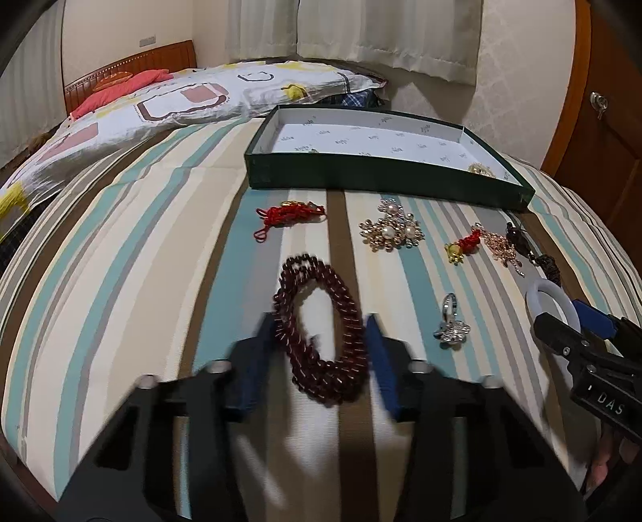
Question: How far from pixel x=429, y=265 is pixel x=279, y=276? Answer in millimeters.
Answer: 104 millimeters

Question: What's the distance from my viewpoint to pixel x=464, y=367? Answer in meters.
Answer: 0.113 meters

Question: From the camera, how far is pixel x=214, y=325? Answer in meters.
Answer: 0.126 meters

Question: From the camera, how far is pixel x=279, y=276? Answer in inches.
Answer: 6.0 inches

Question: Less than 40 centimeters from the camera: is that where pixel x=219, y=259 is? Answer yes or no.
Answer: yes

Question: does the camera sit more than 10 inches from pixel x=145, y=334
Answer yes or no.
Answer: no

